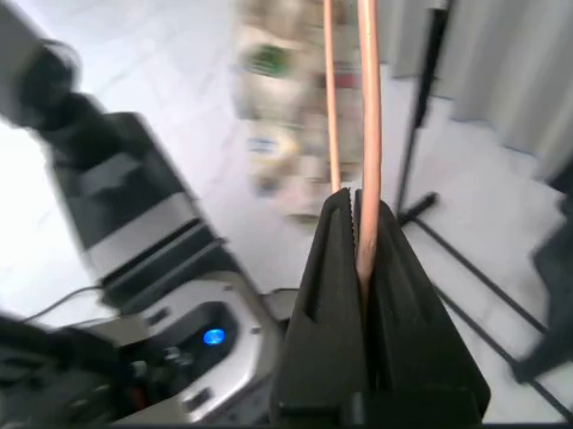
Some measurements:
(1) Can you tell me which is farther away, the surface at (469, 263) or the surface at (464, 39)?
Solution: The surface at (464, 39).
(2) Can you tell me which is farther away, the surface at (484, 104) or the surface at (183, 47)?
Solution: The surface at (183, 47).
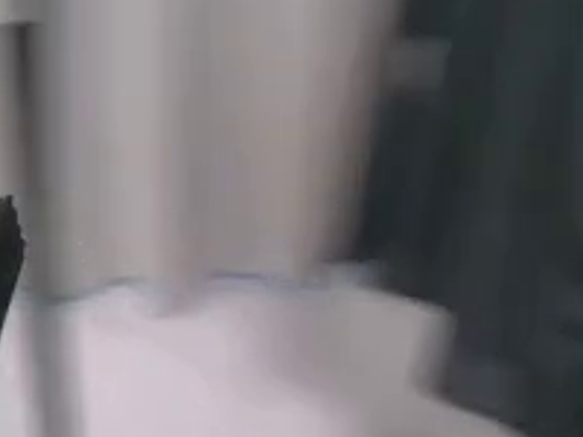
(3) Can you tell me which is farther away, the surface at (126, 94) or the surface at (473, 48)?
Solution: The surface at (126, 94).
(4) Can you tell me which is farther away, the surface at (534, 272) or the surface at (141, 400)?
Solution: The surface at (141, 400).
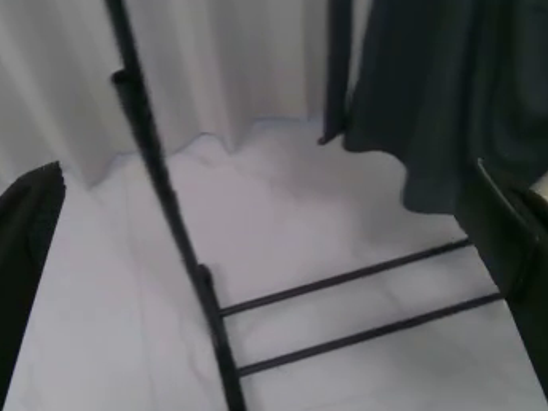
(5) Can you tell me which is farther away, the surface at (450, 18) or the surface at (53, 118)?
Solution: The surface at (53, 118).
(6) Can you tell me which is farther away, the surface at (148, 305) or the surface at (521, 121)?
Solution: The surface at (148, 305).
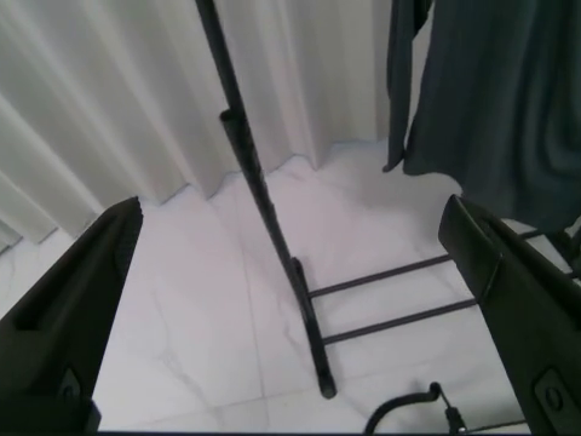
(7) Can you tell me which is farther away, the surface at (49, 206) or the surface at (358, 408)?
Solution: The surface at (49, 206).
(8) Can you tell me which is farther away, the surface at (113, 35) or the surface at (218, 178)?
Solution: The surface at (218, 178).
